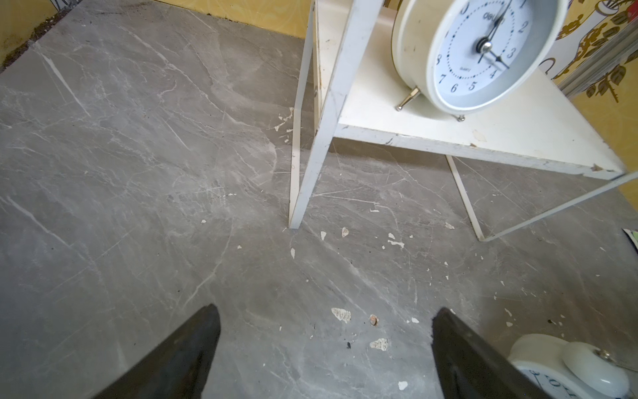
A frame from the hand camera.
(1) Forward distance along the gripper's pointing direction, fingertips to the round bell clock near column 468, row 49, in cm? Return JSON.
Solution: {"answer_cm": 9.3}
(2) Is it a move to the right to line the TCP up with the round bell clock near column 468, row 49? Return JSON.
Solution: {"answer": true}
